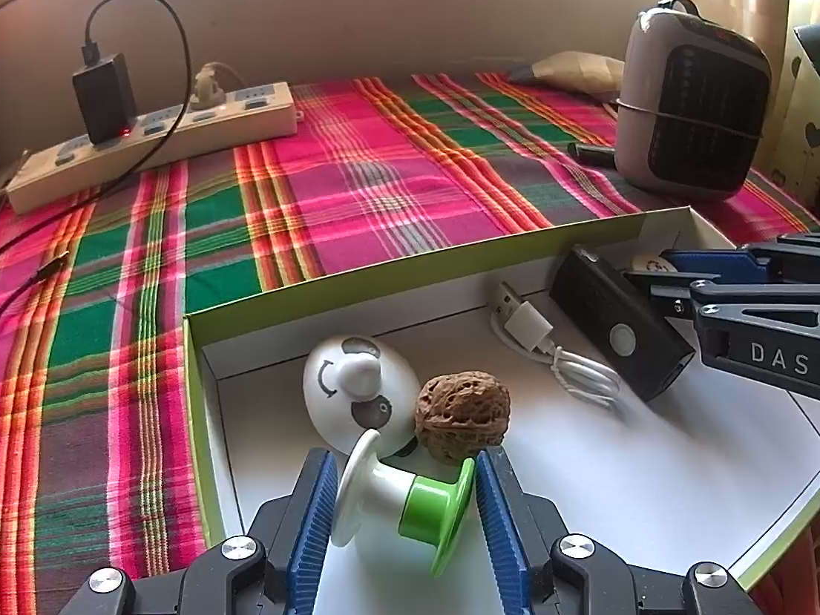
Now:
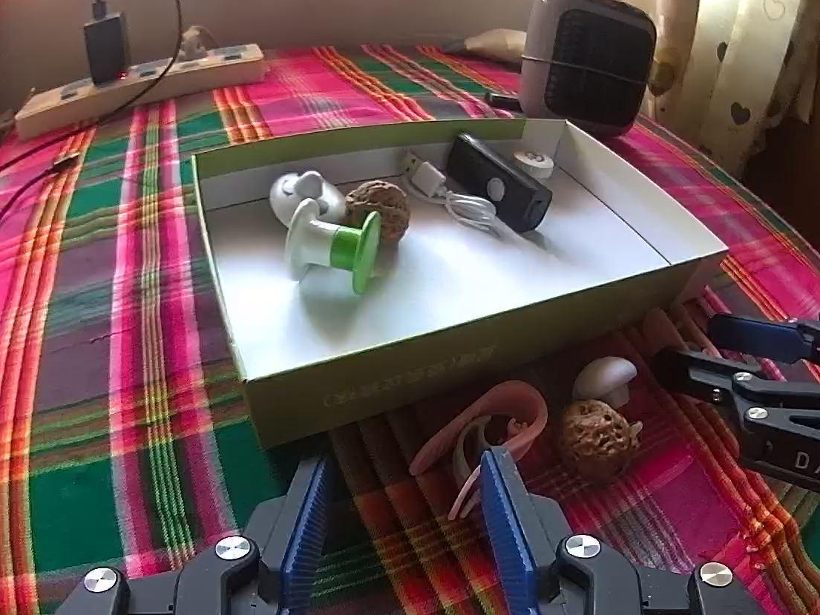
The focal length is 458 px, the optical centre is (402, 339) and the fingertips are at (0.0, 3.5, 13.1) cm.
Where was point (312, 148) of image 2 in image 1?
[363, 286]
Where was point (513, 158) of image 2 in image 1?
[634, 276]
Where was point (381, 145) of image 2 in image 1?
[461, 273]
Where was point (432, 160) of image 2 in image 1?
[533, 294]
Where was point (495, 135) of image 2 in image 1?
[609, 238]
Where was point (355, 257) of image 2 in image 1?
[442, 533]
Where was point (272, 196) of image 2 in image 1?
[307, 388]
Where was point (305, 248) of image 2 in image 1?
[364, 512]
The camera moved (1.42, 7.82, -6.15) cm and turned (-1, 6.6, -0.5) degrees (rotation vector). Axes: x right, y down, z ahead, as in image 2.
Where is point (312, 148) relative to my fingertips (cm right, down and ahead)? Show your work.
In image 1: (363, 286)
Lens distortion: too large to triangulate
Estimated depth ≈ 21.9 cm
Right of the camera ≈ -4.7 cm
Down from the camera ≈ -9.9 cm
From the fingertips = (right, down, depth) - fingertips = (-4.7, -9.9, 21.9) - (0.0, 3.5, 13.1) = (-4.7, -13.4, 8.8) cm
Between the fingers? no
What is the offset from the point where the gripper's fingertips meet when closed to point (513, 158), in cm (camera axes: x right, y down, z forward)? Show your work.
In image 1: (634, 276)
Lens distortion: too large to triangulate
Estimated depth ≈ 27.4 cm
Right of the camera ≈ 7.2 cm
Down from the camera ≈ -11.7 cm
From the fingertips = (right, down, depth) - fingertips = (7.2, -11.7, 27.4) - (0.0, 3.5, 13.1) = (7.2, -15.2, 14.3) cm
Between the fingers? no
